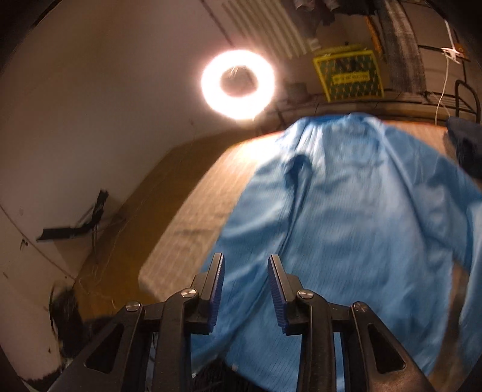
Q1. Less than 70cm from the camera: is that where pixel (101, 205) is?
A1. No.

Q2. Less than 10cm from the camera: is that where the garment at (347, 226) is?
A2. No.

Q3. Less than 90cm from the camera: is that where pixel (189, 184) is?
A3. No.

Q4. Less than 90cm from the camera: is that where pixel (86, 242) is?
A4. No.

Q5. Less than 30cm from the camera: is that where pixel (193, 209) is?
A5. No.

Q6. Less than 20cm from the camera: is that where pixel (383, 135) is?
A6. No.

